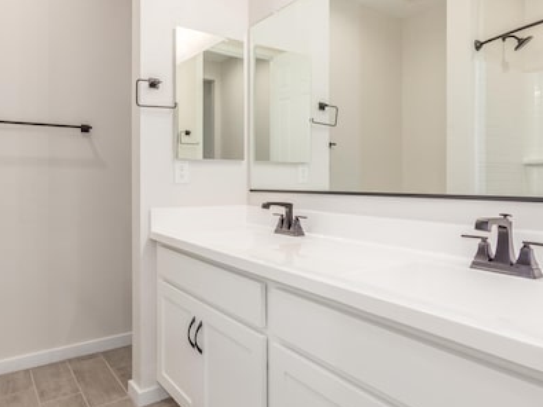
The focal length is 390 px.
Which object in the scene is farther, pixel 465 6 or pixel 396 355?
pixel 465 6

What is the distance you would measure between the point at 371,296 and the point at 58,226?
2070 mm

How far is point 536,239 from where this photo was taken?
40.1 inches

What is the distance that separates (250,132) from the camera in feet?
6.86

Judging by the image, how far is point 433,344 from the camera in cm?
73

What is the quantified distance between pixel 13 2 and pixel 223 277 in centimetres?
202

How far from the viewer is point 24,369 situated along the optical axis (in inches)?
85.4

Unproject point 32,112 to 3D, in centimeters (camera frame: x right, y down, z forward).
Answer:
(-138, -53, 214)

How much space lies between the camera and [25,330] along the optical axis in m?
2.19

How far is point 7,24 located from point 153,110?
110 cm

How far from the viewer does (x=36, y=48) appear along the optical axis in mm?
2128

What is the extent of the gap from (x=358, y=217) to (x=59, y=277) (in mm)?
1814

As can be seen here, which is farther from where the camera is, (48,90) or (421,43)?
(48,90)

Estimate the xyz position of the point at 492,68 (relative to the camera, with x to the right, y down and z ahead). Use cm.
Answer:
(65, -40, 114)

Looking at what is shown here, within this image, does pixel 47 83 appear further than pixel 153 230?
Yes

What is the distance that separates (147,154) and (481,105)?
53.5 inches

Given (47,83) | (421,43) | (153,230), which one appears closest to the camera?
(421,43)

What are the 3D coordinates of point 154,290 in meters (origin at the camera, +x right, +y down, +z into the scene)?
(-0.56, 0.41, 1.84)

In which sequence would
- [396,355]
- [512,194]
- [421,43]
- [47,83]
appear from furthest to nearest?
[47,83]
[421,43]
[512,194]
[396,355]

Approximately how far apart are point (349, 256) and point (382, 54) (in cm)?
77

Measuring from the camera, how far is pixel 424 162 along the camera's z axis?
1.32 meters

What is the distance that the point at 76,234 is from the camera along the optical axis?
7.61 ft

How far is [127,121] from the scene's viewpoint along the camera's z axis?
2.45 meters
